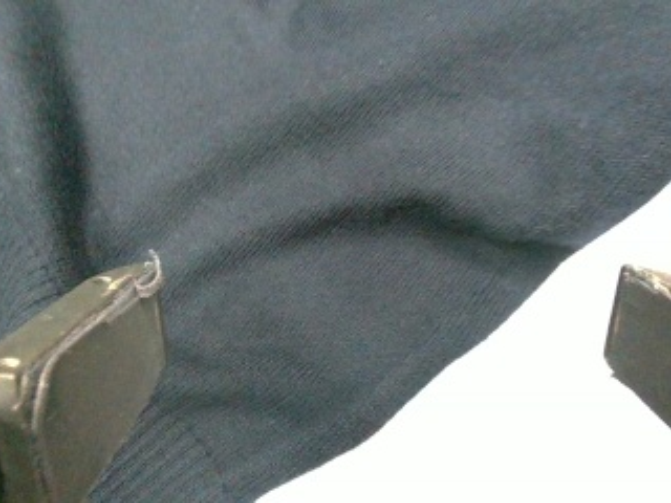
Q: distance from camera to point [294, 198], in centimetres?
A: 15.1 centimetres.
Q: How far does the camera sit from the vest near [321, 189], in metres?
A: 0.153 metres.
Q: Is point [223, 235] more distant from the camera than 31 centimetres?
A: Nope.
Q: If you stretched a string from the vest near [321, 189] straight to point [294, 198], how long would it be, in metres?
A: 0.010 metres.
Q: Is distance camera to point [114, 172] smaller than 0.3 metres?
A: Yep.
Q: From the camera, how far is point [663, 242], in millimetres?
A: 148 millimetres.
